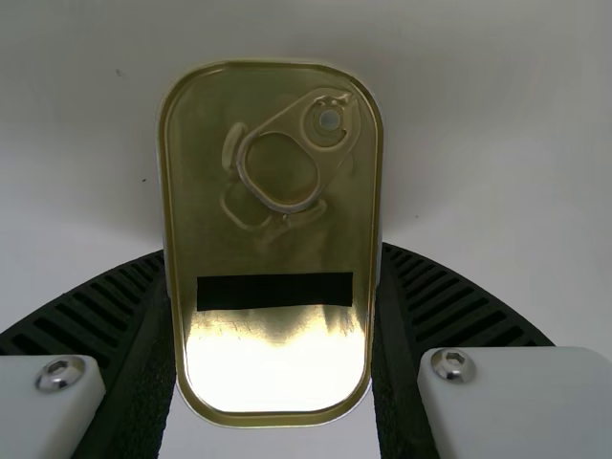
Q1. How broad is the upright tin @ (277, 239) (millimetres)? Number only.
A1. 54

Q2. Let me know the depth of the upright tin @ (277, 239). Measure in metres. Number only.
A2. 0.096

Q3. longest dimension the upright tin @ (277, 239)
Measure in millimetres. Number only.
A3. 96

